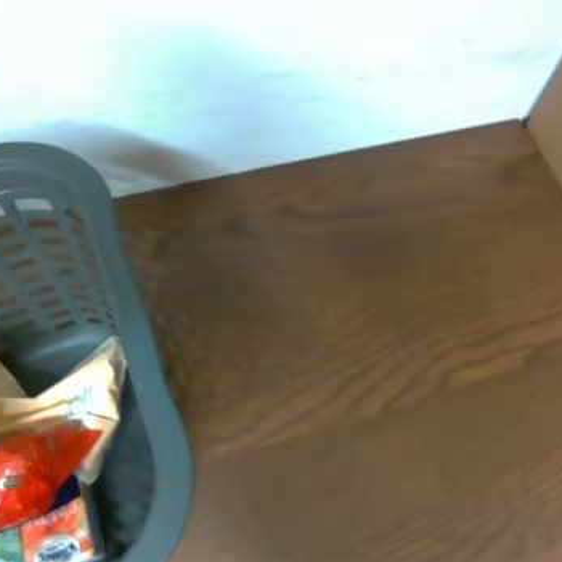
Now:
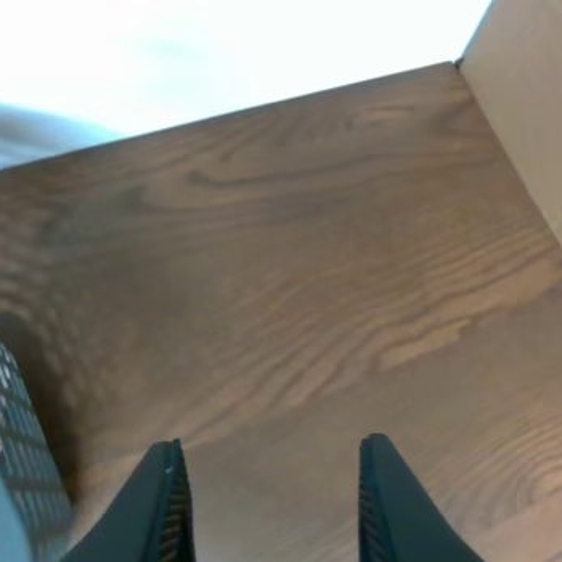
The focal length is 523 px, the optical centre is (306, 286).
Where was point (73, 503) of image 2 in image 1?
hidden
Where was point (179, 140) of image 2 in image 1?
[275, 178]
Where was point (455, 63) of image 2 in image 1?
[521, 121]
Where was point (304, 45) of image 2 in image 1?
[390, 101]
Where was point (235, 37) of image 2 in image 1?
[333, 92]
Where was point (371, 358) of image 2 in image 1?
[440, 377]
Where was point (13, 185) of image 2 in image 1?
[136, 209]
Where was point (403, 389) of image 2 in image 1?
[470, 407]
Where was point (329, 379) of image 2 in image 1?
[401, 393]
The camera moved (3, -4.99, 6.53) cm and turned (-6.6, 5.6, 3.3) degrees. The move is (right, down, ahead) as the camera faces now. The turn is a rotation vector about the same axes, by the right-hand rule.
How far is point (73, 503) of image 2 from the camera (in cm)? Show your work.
Same point in image 1: hidden, so can't triangulate
Depth ≈ 47.0 cm
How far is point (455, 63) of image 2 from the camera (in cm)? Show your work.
Same point in image 1: (521, 121)
Lens distortion: small
Corrected for the turn = (521, 121) rotated by (6.6, -5.6, -3.3) degrees = (460, 48)
Parallax in y = 48 - 63 = -15 px
Pixels from centre = 48 - 286 = -238 px
Depth = (focal length × move down - pixels from centre × move ahead) / parallax = (523 × (-4.99) - (-238) × 6.53) / (-15) = (-2609.77 - (-1554.14)) / (-15) = -1055.63 / (-15) = 70.4 cm
